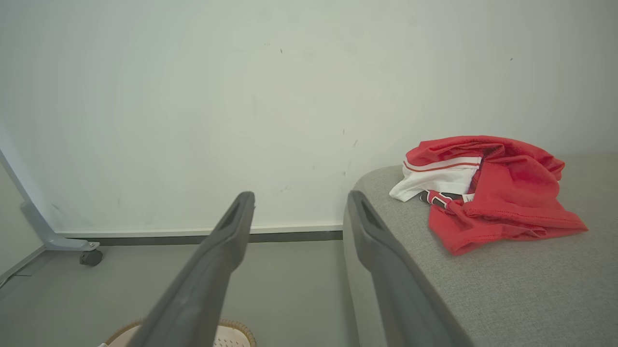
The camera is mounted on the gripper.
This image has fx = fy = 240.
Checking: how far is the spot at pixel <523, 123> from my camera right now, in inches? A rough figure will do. 24 in
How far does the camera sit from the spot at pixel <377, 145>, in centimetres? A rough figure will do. 66 cm
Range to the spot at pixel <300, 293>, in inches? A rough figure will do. 26 in
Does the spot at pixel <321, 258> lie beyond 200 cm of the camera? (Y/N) N
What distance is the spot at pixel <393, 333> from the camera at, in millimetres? 63 mm
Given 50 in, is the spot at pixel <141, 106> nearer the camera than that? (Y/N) Y
